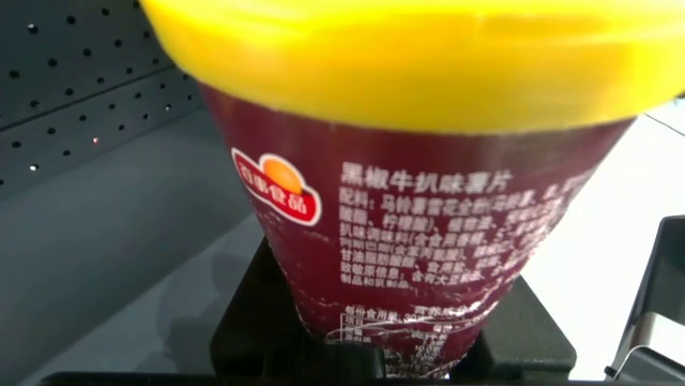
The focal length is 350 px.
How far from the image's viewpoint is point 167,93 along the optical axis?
34.8 centimetres

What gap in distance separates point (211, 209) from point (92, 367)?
0.447 ft

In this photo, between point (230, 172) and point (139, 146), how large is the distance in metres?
0.094

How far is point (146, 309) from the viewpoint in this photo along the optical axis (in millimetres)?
242

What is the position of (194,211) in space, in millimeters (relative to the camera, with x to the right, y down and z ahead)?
(-127, 13, 301)

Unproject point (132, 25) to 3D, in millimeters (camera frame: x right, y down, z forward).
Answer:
(-175, -142, 292)

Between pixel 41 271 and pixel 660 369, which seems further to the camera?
pixel 660 369

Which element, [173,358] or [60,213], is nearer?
[173,358]

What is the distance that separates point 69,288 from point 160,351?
0.082m

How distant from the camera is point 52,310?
0.233 meters

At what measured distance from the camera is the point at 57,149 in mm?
295

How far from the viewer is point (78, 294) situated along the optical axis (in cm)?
24.2

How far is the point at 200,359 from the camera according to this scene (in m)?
0.226

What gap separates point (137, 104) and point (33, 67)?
8.2 centimetres

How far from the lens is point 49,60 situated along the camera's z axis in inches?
10.44

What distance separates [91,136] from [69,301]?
0.490 feet

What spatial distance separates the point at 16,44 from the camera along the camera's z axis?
0.796ft

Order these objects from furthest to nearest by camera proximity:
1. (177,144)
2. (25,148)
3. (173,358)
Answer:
(177,144)
(25,148)
(173,358)

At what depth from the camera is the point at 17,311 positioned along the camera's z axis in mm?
229

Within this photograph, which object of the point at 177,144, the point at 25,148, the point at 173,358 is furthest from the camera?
the point at 177,144

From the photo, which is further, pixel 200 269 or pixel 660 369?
pixel 660 369

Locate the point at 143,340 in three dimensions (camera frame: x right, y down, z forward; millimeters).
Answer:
(-130, 94, 229)

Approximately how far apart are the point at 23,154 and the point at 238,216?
17.3cm
